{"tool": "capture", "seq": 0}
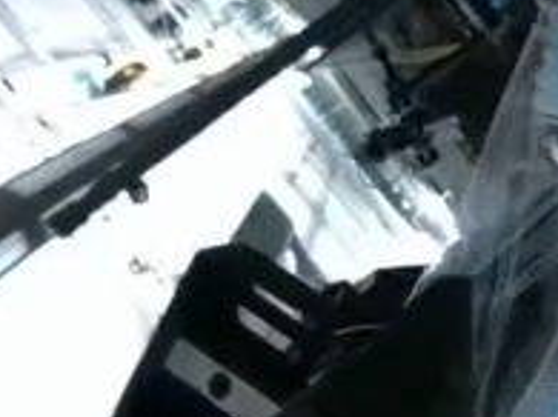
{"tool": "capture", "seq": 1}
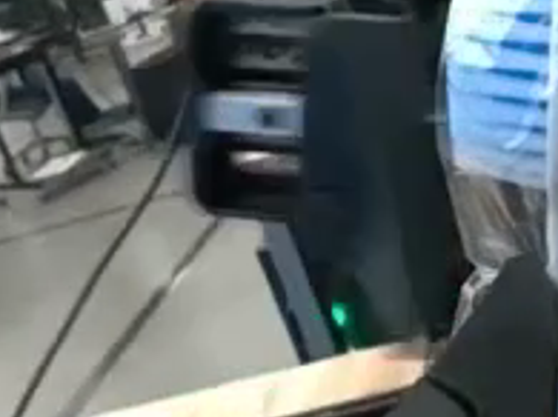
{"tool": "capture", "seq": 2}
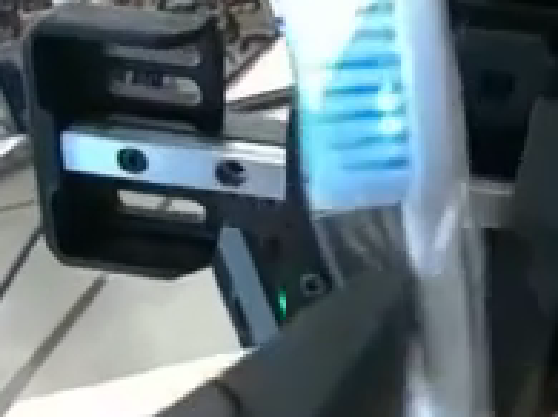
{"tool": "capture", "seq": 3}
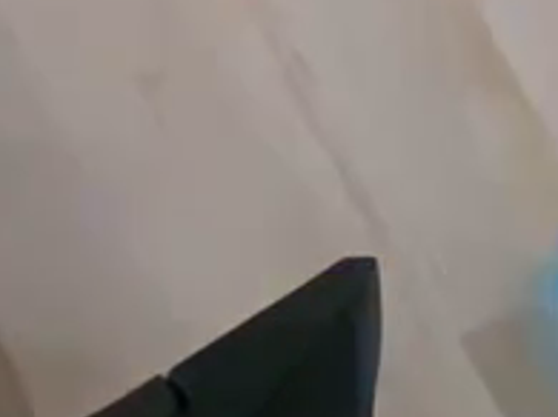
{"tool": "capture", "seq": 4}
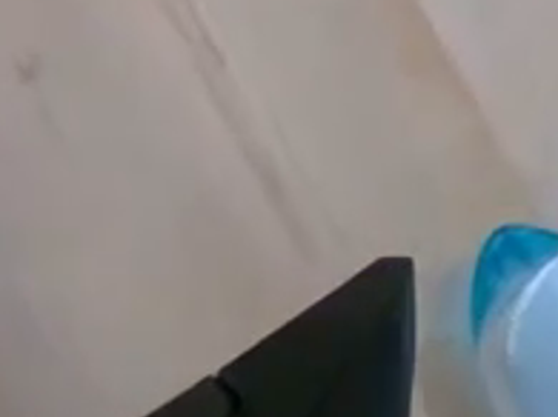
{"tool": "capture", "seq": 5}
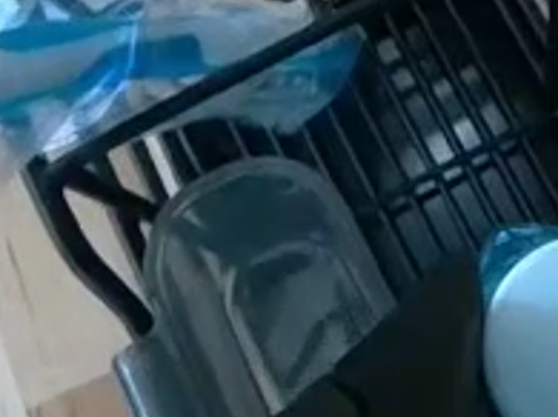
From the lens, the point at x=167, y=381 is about 115 mm away.
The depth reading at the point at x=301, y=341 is 119 mm.
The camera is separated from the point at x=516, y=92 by 199 mm.
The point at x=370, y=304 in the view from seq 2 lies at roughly 93 mm from the camera.
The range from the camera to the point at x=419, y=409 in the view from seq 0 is 70 mm.
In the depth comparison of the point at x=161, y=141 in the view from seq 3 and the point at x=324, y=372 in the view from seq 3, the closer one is the point at x=324, y=372 in the view from seq 3.
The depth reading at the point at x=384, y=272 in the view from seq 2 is 99 mm.
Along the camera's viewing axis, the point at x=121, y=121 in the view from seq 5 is 108 mm out.
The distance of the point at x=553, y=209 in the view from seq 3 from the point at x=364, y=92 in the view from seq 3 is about 50 mm.
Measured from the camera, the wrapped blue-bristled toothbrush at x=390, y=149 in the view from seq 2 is 94 mm away.
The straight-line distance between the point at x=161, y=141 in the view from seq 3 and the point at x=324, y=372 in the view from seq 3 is 138 mm.
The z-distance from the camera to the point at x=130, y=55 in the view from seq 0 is 3630 mm.
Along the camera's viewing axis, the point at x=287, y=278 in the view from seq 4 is 185 mm out.
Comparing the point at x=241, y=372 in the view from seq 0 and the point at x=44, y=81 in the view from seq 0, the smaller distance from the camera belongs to the point at x=241, y=372 in the view from seq 0.
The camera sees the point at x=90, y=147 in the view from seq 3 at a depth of 219 mm.
